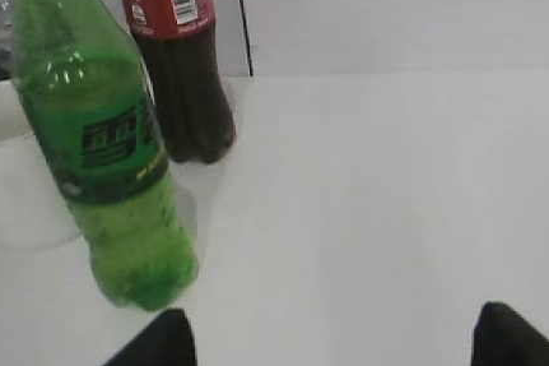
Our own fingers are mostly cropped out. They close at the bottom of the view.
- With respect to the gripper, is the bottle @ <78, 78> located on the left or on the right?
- left
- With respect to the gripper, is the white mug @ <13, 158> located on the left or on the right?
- left
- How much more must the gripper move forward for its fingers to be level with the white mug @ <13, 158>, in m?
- 0.270 meters
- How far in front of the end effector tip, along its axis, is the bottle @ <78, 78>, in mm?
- 191 millimeters
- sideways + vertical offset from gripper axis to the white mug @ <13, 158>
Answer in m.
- left 0.191 meters, down 0.049 meters
